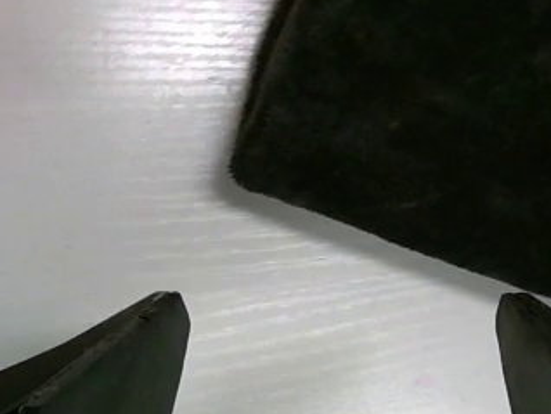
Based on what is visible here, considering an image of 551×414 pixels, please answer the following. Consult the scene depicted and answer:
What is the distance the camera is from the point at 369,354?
0.714 ft

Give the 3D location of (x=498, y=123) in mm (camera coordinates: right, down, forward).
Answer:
(65, -24, 192)

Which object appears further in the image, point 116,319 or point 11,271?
point 11,271

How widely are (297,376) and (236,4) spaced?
4.52 inches

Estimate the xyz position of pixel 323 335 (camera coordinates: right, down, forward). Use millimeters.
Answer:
(15, 41, 214)

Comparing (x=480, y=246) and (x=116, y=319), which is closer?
(x=116, y=319)

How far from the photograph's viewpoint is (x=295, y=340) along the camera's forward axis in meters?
0.212

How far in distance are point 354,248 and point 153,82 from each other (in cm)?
7.9

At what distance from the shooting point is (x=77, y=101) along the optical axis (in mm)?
195

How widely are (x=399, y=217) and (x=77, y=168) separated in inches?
3.62

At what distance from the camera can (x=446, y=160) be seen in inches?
7.59

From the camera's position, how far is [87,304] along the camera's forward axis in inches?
7.73

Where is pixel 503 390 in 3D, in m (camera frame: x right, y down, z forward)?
(0.081, 0.065, 0.230)

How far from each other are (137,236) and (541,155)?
0.396 feet

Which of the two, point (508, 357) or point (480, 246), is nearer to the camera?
point (508, 357)

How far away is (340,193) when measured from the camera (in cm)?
19.4

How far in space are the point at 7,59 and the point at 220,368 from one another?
0.104 m

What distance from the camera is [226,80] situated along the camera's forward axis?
20.5 cm

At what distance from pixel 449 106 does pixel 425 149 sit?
0.56 inches

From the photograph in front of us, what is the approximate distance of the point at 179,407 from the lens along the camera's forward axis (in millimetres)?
203

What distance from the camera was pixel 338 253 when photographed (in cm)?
21.5
